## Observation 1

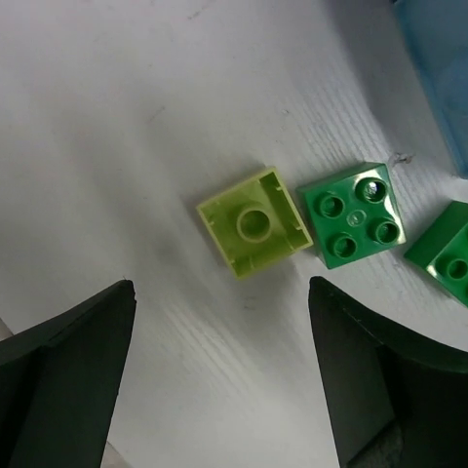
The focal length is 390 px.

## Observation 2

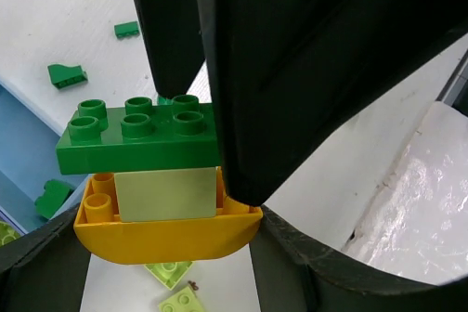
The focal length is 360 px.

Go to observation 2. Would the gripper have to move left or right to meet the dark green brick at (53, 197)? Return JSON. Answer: {"result": "left"}
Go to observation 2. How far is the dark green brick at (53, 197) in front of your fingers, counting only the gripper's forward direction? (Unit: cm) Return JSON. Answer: {"result_cm": 9.6}
